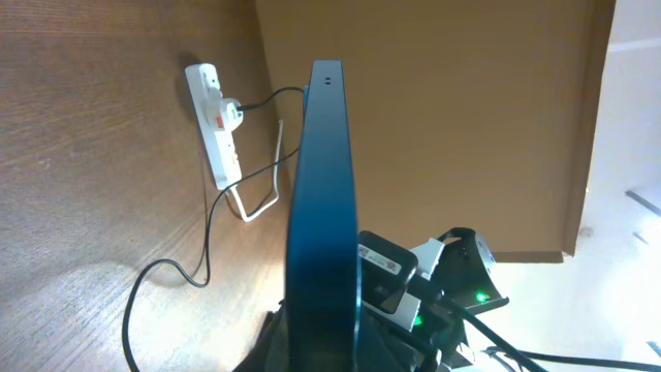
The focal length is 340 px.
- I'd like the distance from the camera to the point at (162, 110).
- 45.3 centimetres, roughly.
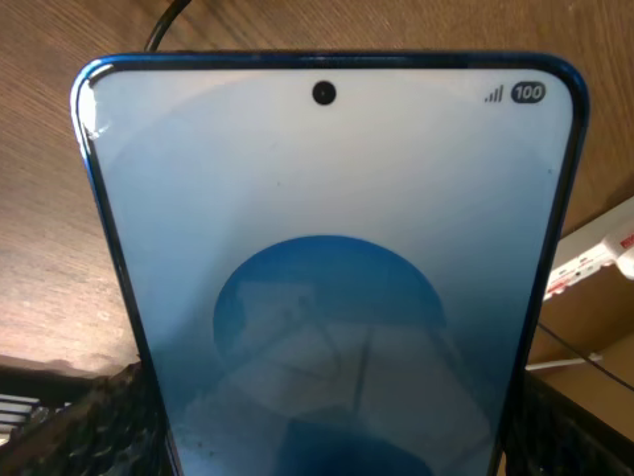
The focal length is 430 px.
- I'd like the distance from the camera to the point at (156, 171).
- 6.9 centimetres, roughly.
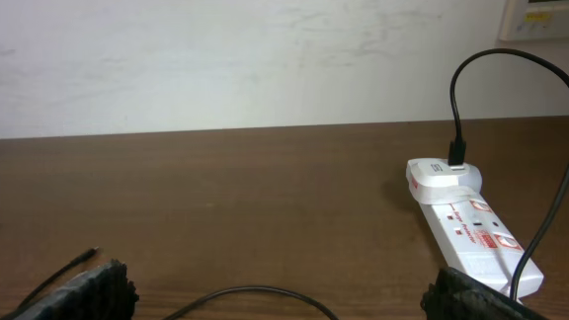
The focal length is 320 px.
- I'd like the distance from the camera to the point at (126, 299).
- 9.2 centimetres, roughly.
